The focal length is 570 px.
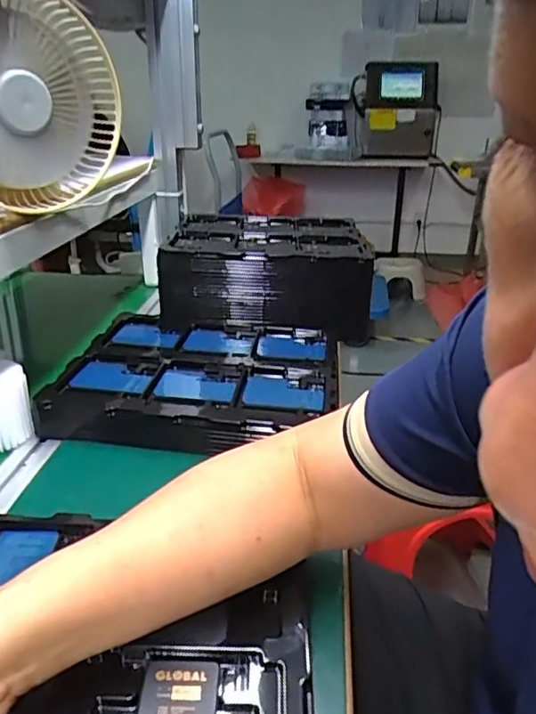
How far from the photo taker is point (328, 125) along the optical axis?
2.436m

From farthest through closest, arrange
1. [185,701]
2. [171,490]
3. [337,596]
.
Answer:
[337,596] > [171,490] > [185,701]

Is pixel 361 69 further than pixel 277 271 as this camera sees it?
Yes

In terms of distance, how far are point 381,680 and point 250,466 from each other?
0.825 ft

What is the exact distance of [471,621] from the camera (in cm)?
51.2

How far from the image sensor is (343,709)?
1.167ft

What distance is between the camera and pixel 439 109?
251.0 cm

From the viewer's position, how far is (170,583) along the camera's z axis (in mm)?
323

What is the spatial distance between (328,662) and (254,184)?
91.60 inches

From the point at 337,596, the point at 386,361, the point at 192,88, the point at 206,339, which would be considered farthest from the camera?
the point at 386,361

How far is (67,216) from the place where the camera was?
66.9 cm

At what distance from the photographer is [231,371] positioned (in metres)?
0.677

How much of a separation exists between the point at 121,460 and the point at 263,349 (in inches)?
10.84

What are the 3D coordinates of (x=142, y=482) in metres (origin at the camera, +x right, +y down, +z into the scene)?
(-0.121, 0.121, 0.547)

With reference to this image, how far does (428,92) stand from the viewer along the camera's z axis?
96.47 inches

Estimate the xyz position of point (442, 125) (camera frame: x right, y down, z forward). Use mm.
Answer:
(785, -1037, 2539)

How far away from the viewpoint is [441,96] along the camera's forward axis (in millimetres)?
2465

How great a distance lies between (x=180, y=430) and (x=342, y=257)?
14.54 inches

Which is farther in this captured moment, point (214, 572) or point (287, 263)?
point (287, 263)

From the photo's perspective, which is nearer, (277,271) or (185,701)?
(185,701)

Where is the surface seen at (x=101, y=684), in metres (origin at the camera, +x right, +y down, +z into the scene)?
(-0.095, 0.188, 0.325)

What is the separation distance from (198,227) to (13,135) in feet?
1.361

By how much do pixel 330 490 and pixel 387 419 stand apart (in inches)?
3.10
